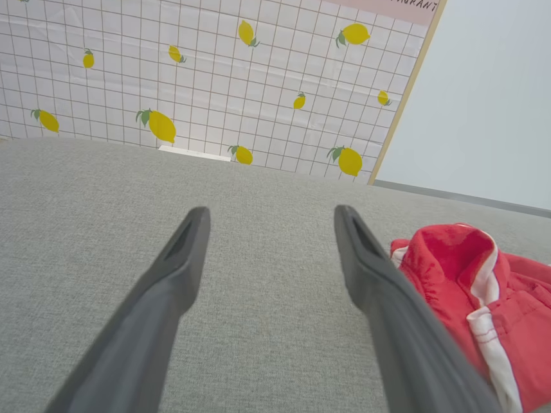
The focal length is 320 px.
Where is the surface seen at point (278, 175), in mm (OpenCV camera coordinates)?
(4, -45, 446)

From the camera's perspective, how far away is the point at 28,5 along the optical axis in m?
0.71

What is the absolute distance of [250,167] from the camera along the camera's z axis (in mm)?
460

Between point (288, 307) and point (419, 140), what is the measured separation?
1027mm

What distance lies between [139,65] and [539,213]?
1.58 metres

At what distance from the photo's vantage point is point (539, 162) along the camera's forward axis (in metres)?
1.17

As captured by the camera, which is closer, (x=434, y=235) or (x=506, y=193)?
(x=434, y=235)

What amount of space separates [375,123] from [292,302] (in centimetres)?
79.7

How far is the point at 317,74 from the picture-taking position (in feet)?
2.77

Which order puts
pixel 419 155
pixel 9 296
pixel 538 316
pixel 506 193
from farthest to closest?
1. pixel 506 193
2. pixel 419 155
3. pixel 538 316
4. pixel 9 296

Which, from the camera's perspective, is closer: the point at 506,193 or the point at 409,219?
the point at 409,219

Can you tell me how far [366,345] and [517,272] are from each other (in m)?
0.19

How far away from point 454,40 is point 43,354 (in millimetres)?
1161

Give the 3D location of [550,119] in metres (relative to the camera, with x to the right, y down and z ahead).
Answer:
(0.946, -0.299, 1.081)

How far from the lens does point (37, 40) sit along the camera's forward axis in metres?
0.76

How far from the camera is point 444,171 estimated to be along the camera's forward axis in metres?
1.17

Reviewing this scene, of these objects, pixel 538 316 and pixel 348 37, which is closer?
pixel 538 316

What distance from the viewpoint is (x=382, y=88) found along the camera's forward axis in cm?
87.3

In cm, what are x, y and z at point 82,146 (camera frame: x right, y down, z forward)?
(-26.9, -8.5, 41.7)

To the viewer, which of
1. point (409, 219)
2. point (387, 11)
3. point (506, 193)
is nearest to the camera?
point (409, 219)

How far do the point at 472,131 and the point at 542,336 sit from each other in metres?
1.05

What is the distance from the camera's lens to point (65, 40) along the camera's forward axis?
0.76 meters

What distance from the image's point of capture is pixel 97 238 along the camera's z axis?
0.863ft
